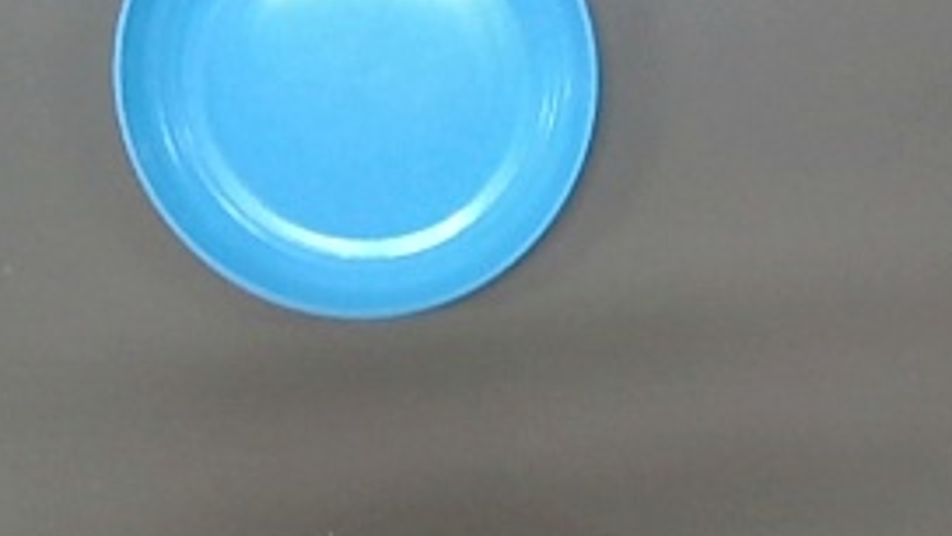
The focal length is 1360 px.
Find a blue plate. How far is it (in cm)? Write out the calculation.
Position in the image: (355, 33)
Opposite edges: (117, 75), (596, 75)
Apparent size = 596 - 117 = 479 px
True size ≈ 19.8 cm
Distance from the camera = focal length * true size / apparent size = 1360 * 19.8 / 479 = 56.2 cm
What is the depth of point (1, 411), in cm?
60.3
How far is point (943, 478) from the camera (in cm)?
61.9
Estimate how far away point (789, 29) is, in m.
0.581
